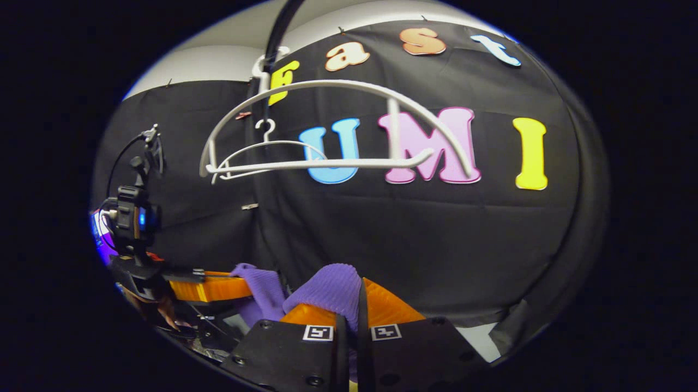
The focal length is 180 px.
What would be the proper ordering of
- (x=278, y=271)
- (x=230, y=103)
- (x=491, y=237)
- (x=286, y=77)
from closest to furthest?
(x=491, y=237) → (x=286, y=77) → (x=230, y=103) → (x=278, y=271)

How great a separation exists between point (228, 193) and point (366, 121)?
35.27 inches

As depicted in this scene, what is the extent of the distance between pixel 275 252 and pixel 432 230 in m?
1.041

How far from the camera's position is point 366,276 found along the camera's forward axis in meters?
0.769

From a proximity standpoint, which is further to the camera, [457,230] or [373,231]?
[373,231]

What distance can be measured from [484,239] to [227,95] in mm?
1662

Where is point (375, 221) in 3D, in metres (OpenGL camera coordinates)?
(0.101, -0.098, -0.679)

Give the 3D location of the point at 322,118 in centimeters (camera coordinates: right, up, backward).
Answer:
(-12.0, 39.9, -67.3)

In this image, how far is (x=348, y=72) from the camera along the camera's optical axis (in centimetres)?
54.8

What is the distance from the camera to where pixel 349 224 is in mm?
745

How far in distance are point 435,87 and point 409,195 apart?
1.512ft

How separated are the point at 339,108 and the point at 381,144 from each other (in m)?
0.255

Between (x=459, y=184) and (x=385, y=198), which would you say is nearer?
(x=459, y=184)

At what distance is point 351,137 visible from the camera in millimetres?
636

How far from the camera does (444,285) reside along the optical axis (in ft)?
1.895

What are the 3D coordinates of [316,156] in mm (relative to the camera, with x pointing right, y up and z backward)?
(-152, 220, -740)

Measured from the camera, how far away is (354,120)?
612mm

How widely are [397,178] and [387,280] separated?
521 mm

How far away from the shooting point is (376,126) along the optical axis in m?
0.578

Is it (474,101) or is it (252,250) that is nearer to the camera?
(474,101)

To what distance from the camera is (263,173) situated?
95.4 cm

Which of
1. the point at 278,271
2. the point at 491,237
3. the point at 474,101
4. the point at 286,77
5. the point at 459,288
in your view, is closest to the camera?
the point at 474,101

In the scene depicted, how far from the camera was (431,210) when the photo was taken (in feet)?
1.836
